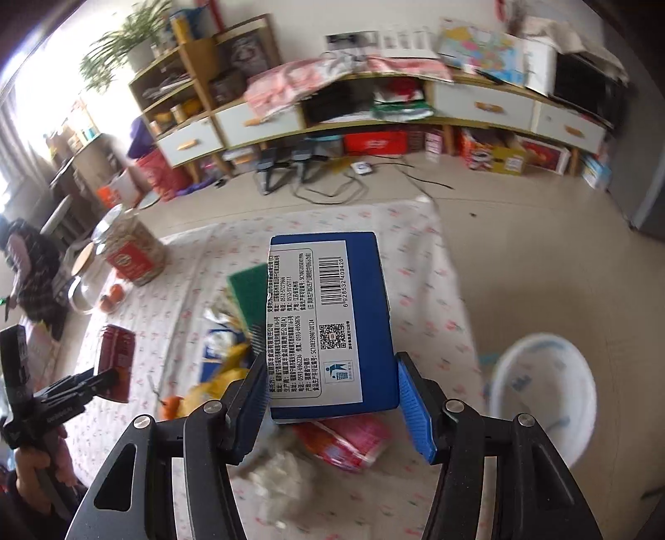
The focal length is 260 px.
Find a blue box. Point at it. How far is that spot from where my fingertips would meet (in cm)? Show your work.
Where the fingertips would meet: pixel (336, 363), depth ≈ 12.9 cm
Blue box: pixel (332, 319), depth ≈ 11.2 cm
Ahead = object depth − fingertip depth = 11.2 − 12.9 = -1.7 cm
Right of the fingertips ≈ -0.2 cm
Down from the fingertips ≈ -2.5 cm
Distance = √(ahead² + right² + down²) = √((-1.7)² + (-0.2)² + (-2.5)²) = 3.0 cm
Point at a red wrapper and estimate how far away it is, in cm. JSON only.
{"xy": [344, 439], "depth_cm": 19.7}
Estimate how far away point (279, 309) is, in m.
0.114
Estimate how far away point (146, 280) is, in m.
0.399
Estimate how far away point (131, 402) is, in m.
0.274
